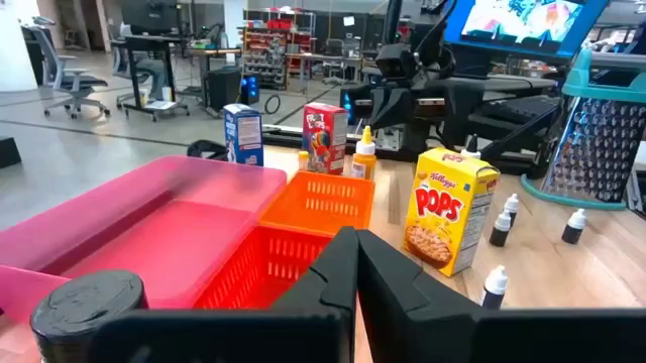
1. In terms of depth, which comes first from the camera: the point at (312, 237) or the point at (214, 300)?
point at (214, 300)
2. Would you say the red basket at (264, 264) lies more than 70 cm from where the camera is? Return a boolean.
false
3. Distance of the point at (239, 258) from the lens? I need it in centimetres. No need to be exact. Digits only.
28
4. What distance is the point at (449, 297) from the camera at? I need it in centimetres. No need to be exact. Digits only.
6
